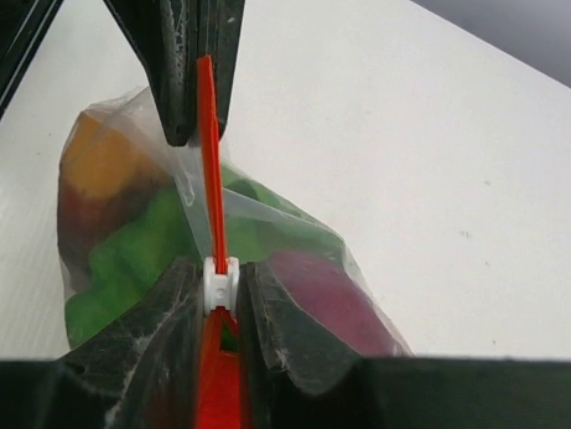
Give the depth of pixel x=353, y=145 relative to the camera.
524 millimetres
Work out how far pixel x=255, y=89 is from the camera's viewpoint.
494 millimetres
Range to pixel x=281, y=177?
476 millimetres
